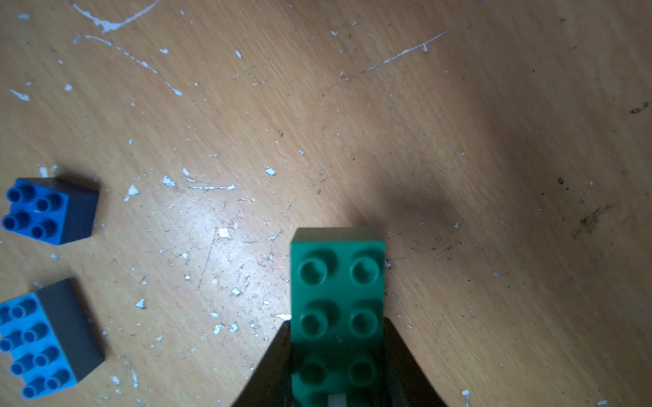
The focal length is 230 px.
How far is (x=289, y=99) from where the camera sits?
0.501ft

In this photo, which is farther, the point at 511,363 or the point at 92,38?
the point at 511,363

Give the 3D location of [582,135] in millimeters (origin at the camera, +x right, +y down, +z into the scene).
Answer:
(176, -43, 158)

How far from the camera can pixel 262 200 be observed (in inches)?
6.27

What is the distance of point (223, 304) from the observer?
0.167 m

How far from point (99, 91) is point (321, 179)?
0.157m

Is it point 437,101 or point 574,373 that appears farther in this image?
point 574,373

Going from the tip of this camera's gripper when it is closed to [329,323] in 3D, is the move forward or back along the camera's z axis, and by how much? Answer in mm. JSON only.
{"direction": "back", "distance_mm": 17}

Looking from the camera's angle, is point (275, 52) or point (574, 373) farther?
point (574, 373)

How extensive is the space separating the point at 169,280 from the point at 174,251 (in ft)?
0.067

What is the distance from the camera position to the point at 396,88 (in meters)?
0.153

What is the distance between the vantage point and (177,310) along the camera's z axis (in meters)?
0.167

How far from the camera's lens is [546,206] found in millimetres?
163

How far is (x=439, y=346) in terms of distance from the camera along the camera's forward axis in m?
0.172

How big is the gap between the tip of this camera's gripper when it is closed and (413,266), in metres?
0.093

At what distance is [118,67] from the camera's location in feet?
0.490

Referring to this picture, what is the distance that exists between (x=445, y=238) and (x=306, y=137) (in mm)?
118

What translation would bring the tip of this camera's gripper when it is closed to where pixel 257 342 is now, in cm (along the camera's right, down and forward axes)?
(-5.4, 4.7, 7.5)

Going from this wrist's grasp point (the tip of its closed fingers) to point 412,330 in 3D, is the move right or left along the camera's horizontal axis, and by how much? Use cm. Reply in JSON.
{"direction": "right", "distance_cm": 6.1}

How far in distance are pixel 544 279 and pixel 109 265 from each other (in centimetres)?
31.7

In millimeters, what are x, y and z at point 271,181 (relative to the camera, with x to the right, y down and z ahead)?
(-40, -13, 158)

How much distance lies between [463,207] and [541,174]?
5.9 cm

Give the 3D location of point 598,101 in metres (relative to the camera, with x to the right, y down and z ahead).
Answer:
(0.185, -0.064, 0.156)

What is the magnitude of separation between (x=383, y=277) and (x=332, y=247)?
2.0cm

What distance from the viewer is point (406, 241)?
163mm
